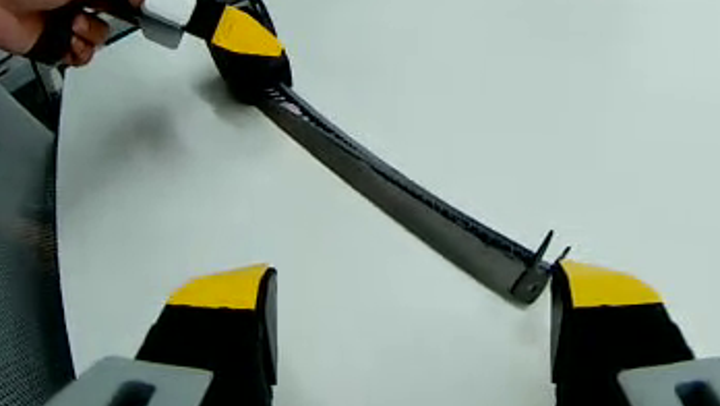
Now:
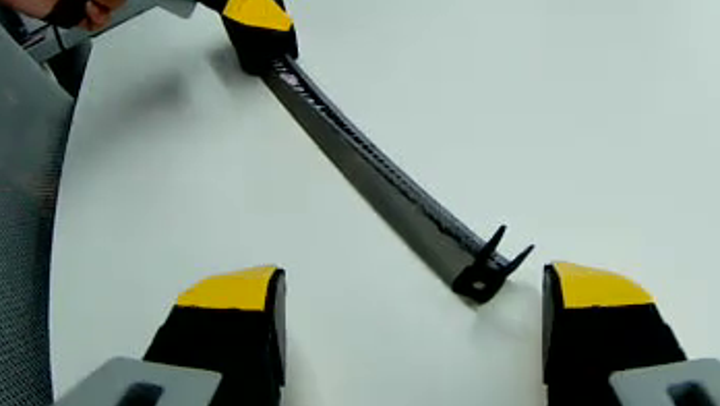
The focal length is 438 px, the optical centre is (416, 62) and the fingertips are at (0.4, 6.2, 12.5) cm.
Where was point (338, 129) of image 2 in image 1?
[353, 155]
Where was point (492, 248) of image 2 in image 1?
[540, 254]
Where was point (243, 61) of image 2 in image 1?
[233, 90]
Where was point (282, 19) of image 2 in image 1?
[273, 45]
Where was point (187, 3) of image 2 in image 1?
[173, 32]
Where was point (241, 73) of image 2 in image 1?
[233, 103]
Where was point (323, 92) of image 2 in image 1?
[327, 119]
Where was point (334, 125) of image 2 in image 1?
[348, 151]
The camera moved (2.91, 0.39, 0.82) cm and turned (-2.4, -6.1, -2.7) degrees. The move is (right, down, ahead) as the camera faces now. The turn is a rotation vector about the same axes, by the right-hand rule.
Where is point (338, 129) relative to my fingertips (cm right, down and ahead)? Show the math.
In image 1: (353, 155)
Lens distortion: small
Without the rotation = (353, 155) rotated by (2.4, 6.1, 2.7) degrees = (397, 133)
Parallax in x = 397 − 338 = 59 px
Pixels from centre = 397 − 416 = -19 px
Depth = (focal length × move right − pixels from centre × move ahead) / parallax = (438 × 2.91 − (-19) × 0.82) / 59 = (1274.58 − (-15.58)) / 59 = 1290.16 / 59 = 21.9 cm
Right of the camera = (x − centre x) × depth / focal length = (338 − 416) × 21.9 / 438 = -3.9 cm
Down from the camera = (y − centre y) × depth / focal length = (129 − 62) × 21.9 / 438 = 3.4 cm
Offset = (right, down, depth) − fingertips = (-3.9, 3.4, 21.9) − (0.4, 6.2, 12.5) = (-4.3, -2.8, 9.4) cm
Between the fingers? no
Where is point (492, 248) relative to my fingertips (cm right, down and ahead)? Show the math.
In image 1: (540, 254)
Lens distortion: noticeable, but triangulation still works here
Without the rotation = (540, 254) rotated by (2.4, 6.1, 2.7) degrees = (580, 246)
Parallax in x = 580 − 492 = 88 px
Pixels from centre = 580 − 416 = 164 px
Depth = (focal length × move right − pixels from centre × move ahead) / parallax = (438 × 2.91 − 164 × 0.82) / 88 = (1274.58 − 134.48) / 88 = 1140.1 / 88 = 13.0 cm
Right of the camera ≈ 2.4 cm
Down from the camera ≈ 5.9 cm
Offset = (right, down, depth) − fingertips = (2.4, 5.9, 13.0) − (0.4, 6.2, 12.5) = (2.0, -0.3, 0.5) cm
Between the fingers? maybe
